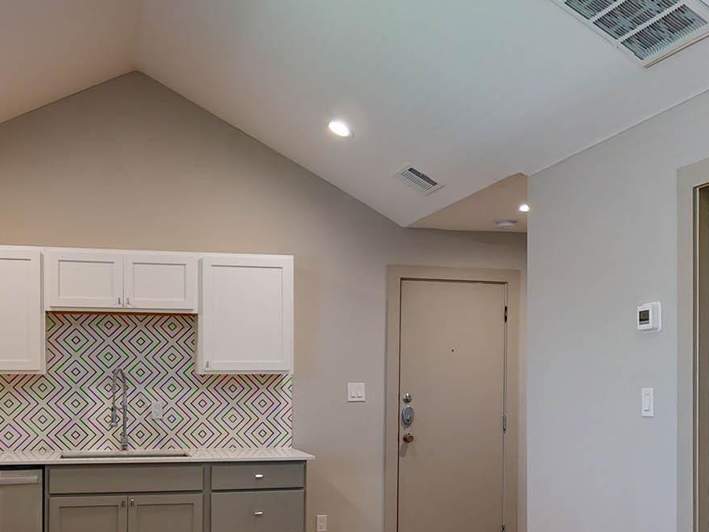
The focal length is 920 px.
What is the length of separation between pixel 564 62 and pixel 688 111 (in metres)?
0.49

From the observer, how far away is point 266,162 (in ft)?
20.3

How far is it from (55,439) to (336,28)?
3.02 m

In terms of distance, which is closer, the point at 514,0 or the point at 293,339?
the point at 514,0

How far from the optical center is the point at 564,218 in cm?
444

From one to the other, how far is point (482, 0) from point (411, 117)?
1244 mm

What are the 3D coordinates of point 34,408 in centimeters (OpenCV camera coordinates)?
(-197, 88, 549)

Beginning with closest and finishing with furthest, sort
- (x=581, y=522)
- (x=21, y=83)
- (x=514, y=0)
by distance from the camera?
(x=514, y=0) → (x=581, y=522) → (x=21, y=83)

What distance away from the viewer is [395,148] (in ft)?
17.1

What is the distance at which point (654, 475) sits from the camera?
3622 millimetres

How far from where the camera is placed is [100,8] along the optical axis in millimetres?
4645

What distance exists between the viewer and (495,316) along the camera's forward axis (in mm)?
6604

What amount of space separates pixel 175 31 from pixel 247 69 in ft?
1.40

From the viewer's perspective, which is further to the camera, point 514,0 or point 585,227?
point 585,227

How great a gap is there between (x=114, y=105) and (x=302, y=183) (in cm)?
130

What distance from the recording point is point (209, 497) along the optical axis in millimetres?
5150

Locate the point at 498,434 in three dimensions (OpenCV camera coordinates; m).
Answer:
(1.00, 1.21, 6.47)

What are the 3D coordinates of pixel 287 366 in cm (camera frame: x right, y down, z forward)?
(-43, 64, 568)

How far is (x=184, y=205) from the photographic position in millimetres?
5963

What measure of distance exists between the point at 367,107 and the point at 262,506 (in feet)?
7.58

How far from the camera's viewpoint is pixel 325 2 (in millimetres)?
4097

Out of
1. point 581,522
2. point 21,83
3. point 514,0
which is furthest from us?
point 21,83

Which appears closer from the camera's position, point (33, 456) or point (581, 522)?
point (581, 522)
